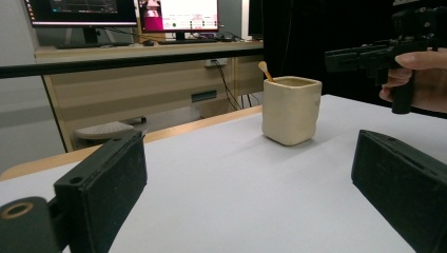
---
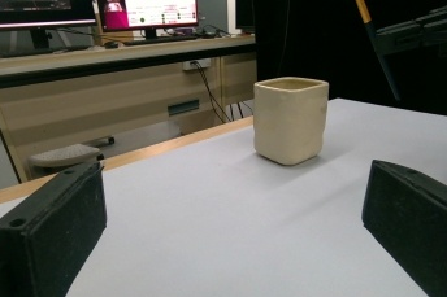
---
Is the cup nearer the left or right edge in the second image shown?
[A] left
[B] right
B
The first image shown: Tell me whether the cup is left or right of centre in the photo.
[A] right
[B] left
A
